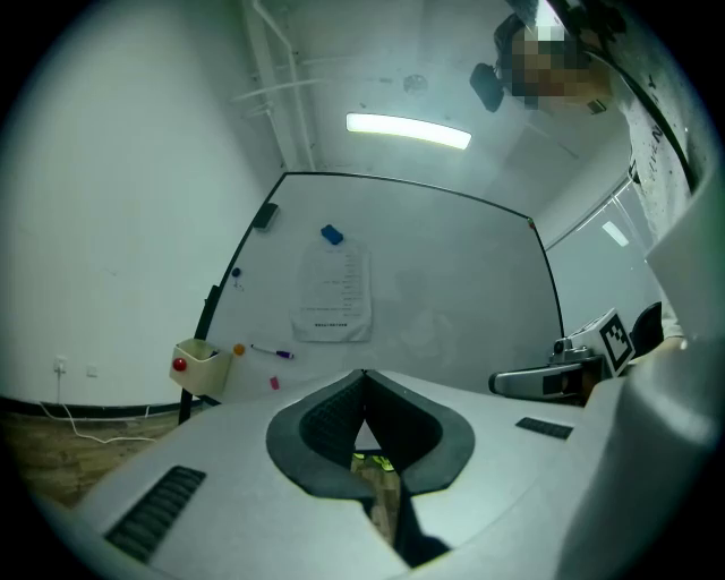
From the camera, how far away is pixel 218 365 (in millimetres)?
328

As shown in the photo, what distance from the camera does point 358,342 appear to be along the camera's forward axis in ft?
1.330

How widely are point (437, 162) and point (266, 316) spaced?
2.841 m

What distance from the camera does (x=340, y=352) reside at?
0.395 metres

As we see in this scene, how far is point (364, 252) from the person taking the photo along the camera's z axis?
502 millimetres

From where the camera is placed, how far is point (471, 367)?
14.97 inches

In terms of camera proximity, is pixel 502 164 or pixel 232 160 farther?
pixel 502 164

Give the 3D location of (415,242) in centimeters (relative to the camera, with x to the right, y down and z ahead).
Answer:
(16.8, -14.6, 52.1)

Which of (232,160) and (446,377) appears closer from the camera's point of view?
(446,377)

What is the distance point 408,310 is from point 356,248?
237 millimetres

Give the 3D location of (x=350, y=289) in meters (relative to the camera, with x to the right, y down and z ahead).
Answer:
(-0.032, 0.002, 0.455)

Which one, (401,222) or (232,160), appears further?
(232,160)

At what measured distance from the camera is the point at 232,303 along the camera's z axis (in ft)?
1.430

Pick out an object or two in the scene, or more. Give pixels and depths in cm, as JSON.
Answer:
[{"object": "paper", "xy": [337, 293], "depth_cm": 45.0}]

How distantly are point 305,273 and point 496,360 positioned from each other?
59.6cm

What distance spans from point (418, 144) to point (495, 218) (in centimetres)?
210.9

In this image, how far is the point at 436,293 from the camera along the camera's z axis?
45.7cm

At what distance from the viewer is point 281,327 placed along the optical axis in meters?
0.413
